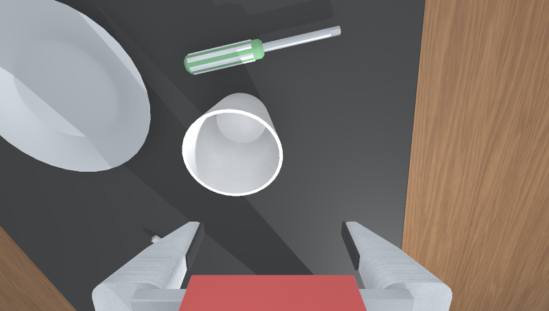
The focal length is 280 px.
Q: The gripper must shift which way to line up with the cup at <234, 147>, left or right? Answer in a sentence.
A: Relative to the end effector, the cup at <234, 147> falls on the left.
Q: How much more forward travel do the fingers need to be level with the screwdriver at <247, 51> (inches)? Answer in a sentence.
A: Along the tool axis, the screwdriver at <247, 51> sits beyond the tool tip by 5.5 in.
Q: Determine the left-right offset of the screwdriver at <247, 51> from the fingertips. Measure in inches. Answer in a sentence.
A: Lining my fingers up with the screwdriver at <247, 51> takes a sideways move of 0.9 in to the left.
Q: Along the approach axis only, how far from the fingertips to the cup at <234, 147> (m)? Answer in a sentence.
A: Measured along the approach axis, the fingertips are short of the cup at <234, 147> by 0.166 m.
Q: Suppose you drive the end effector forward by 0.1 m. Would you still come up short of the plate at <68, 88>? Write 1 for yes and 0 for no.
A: 1
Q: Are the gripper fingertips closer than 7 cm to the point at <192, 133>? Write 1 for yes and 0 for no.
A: 0
